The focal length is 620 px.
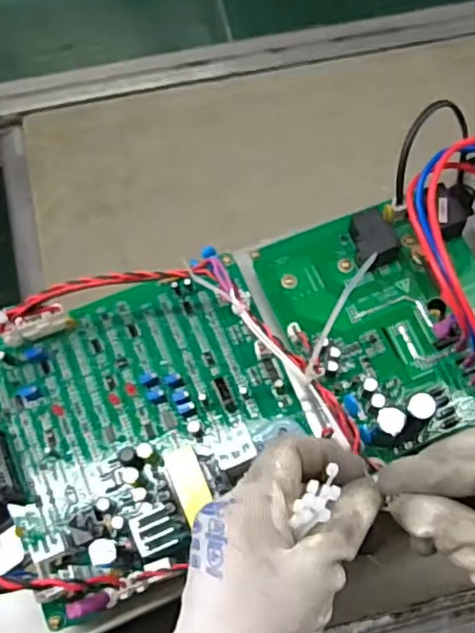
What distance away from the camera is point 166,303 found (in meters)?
0.413

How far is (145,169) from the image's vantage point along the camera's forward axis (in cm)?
70.5

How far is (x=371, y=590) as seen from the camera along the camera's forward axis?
51.5 cm

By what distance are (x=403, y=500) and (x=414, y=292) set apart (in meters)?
0.179

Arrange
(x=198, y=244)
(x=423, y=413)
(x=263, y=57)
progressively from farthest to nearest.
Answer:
(x=263, y=57) > (x=198, y=244) > (x=423, y=413)

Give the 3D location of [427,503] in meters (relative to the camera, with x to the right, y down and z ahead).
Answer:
(0.084, 0.083, 0.256)

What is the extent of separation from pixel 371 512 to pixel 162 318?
196mm

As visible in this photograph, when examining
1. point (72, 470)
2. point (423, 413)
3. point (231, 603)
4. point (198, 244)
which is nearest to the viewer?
point (231, 603)

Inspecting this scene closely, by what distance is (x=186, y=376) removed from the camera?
0.390m

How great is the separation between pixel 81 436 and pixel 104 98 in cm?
48.2

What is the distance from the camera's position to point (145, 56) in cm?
78.9

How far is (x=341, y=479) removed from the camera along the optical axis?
0.279m

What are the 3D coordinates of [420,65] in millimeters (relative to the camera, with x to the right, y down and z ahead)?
(222, -295, 764)

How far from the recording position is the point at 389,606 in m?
0.508

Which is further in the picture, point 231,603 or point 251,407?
point 251,407

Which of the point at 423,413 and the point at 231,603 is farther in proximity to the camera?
the point at 423,413

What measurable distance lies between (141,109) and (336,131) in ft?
0.703

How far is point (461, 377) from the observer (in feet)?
1.225

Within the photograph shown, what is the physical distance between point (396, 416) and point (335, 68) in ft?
1.818

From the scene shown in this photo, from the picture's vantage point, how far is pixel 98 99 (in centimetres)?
74.7

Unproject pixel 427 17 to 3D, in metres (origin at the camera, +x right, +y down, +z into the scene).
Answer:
(0.234, -0.357, 0.783)

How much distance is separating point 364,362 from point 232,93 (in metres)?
0.457

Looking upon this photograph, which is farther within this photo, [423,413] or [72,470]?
[72,470]
